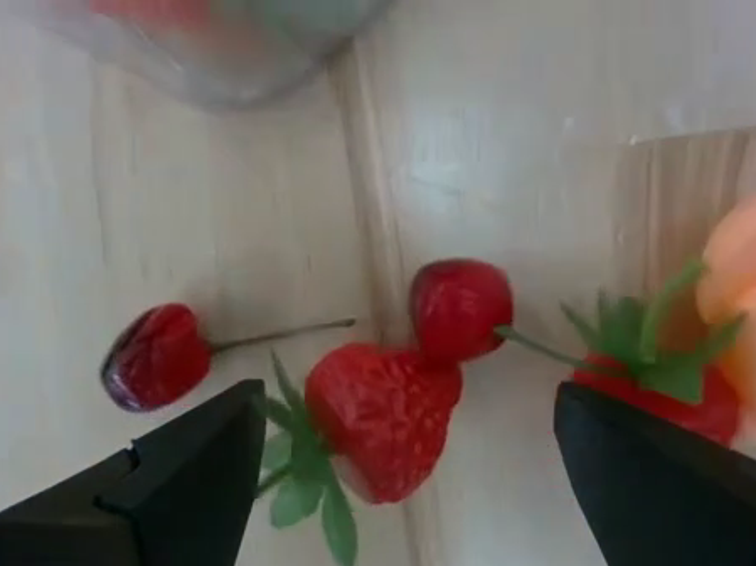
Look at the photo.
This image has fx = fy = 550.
Q1. If the image were wrongly displayed as its mirror image, which way would one look from the dark cherry @ [159, 356] to find the red cherry @ [460, 307], right or left?
A1. Left.

Q2. To approach the red cherry @ [460, 307] from the side facing the dark cherry @ [159, 356], do I come in from the right or left, in the camera view?
A2. Left.

